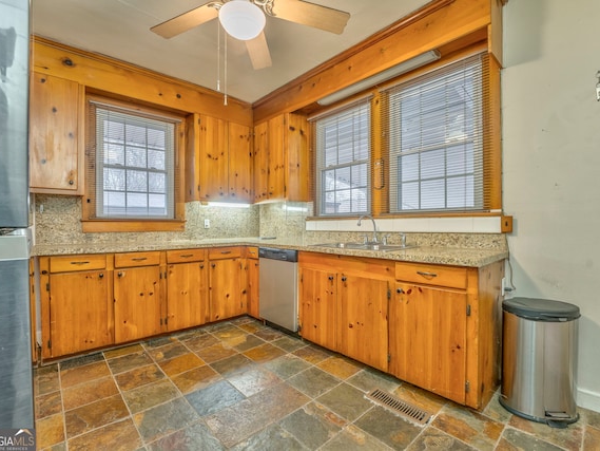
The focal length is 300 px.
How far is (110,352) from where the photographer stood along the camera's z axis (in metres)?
2.75

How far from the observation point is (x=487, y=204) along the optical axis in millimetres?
2282

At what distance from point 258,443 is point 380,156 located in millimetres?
2535

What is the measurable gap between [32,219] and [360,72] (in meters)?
3.36

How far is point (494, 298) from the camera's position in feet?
6.41

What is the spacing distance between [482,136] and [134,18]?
292 cm

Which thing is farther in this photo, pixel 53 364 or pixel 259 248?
pixel 259 248

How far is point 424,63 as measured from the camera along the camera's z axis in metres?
2.51

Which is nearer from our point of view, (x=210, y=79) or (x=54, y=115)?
(x=54, y=115)

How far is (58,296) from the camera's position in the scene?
2.51 m

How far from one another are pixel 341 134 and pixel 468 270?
88.0 inches

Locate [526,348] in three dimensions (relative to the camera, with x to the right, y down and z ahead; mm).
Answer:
(1349, 727, 1749)

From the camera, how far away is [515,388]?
1782 mm

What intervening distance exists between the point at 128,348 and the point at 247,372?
131cm

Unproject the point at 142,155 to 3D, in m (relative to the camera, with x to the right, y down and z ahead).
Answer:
(-1.85, -0.82, 3.56)

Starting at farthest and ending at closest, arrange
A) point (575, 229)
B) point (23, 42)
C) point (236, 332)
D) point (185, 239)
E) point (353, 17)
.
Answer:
point (185, 239), point (236, 332), point (353, 17), point (575, 229), point (23, 42)

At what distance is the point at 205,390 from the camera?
2.09 m

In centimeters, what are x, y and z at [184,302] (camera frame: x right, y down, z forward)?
(-121, 80, 314)

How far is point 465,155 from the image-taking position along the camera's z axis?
2.42 m

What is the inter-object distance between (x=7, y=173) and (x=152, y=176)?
349cm

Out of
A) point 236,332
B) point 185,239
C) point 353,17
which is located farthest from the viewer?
point 185,239

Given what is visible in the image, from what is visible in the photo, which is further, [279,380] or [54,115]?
[54,115]

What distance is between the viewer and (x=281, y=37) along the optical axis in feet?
8.70
